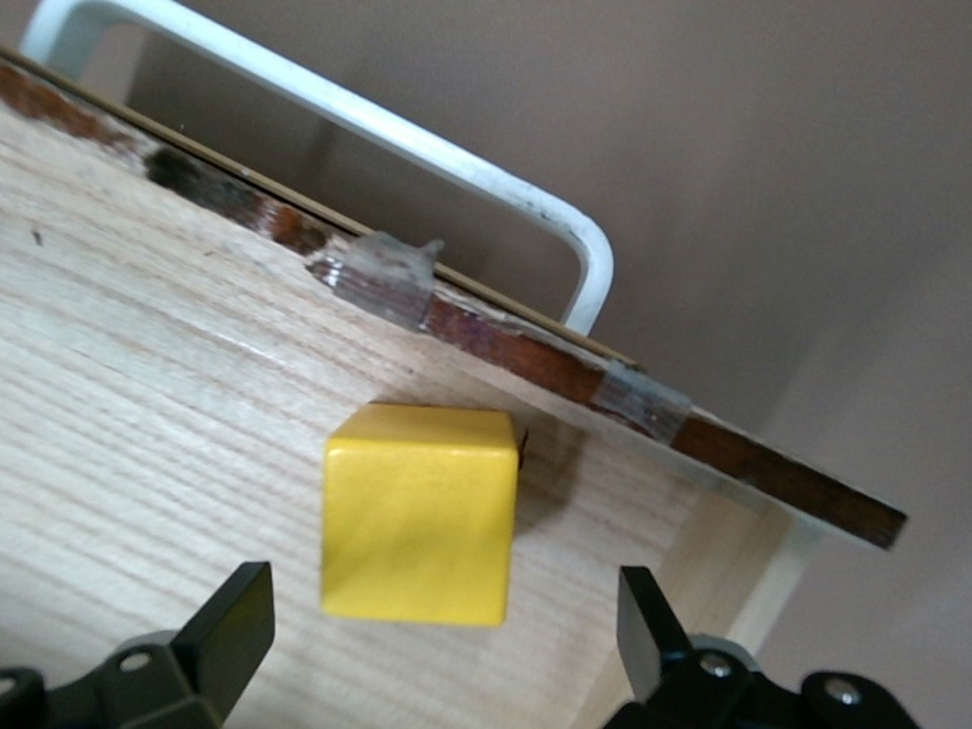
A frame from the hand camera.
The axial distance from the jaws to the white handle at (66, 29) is 0.3 in.
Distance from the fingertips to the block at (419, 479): 1.4 in.
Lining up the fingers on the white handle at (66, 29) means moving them 4.0 in left and 5.9 in up.
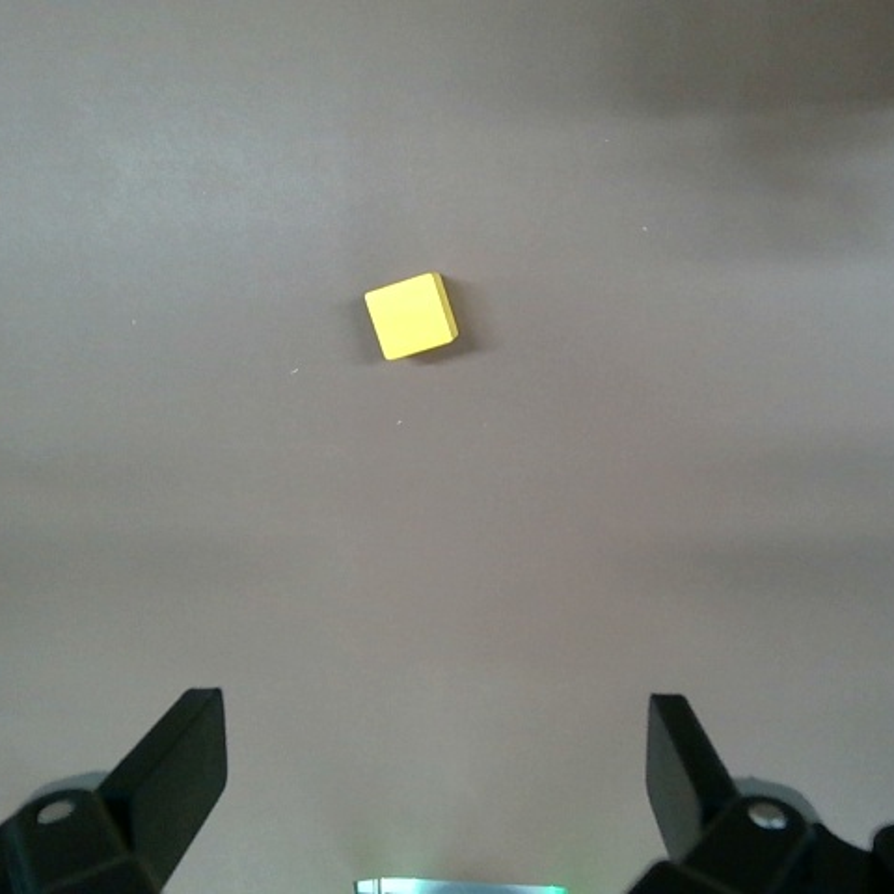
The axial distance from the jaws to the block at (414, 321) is 13.8 in.
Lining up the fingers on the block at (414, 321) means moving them 1.5 in left and 4.3 in up.
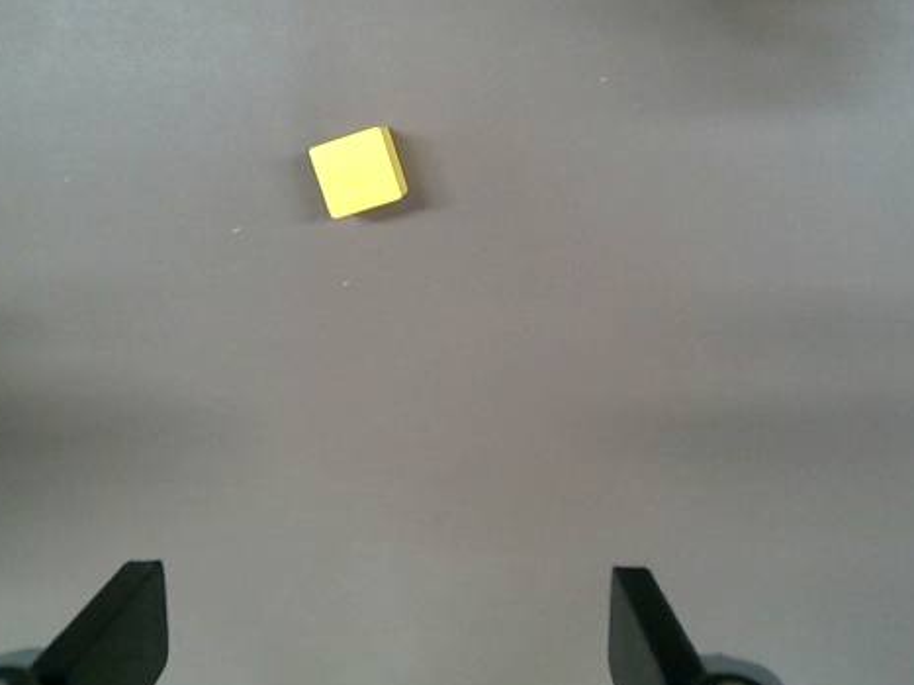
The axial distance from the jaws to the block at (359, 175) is 13.8 in.
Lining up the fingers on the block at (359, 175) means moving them 1.7 in left and 4.3 in up.
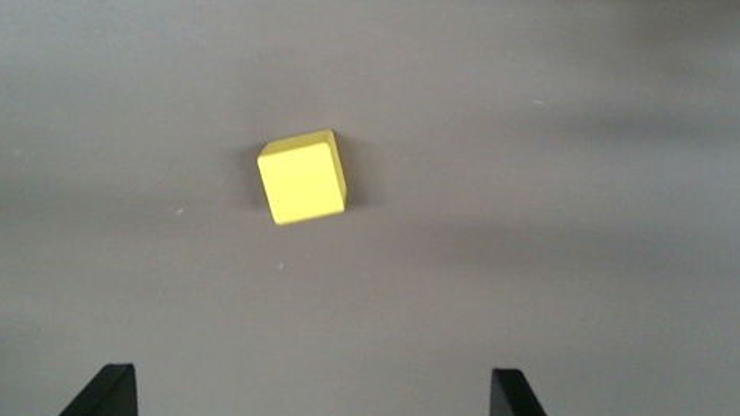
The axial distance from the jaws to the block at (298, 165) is 9.8 in.
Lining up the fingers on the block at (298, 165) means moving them 1.1 in left and 1.2 in up.
